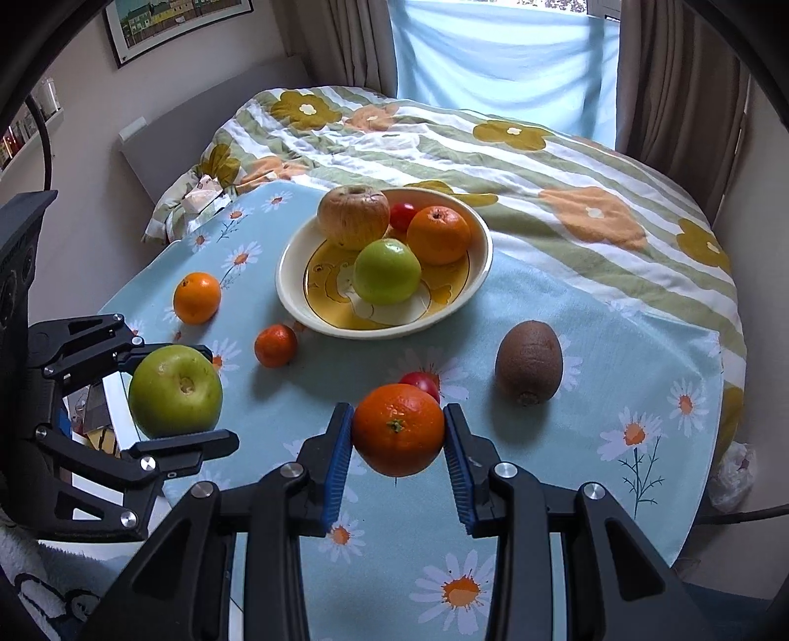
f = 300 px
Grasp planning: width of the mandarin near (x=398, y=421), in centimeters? Approx. 3.4 centimeters
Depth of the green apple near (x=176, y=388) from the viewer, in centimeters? Approx. 10.9 centimeters
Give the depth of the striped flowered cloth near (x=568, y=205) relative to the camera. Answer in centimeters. Approx. 58.0 centimeters
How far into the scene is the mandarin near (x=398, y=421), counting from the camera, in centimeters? Approx. 10.2 centimeters
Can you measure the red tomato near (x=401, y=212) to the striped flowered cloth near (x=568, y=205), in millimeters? Approx. 523 millimeters
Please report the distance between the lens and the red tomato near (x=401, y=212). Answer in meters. Approx. 0.295 meters
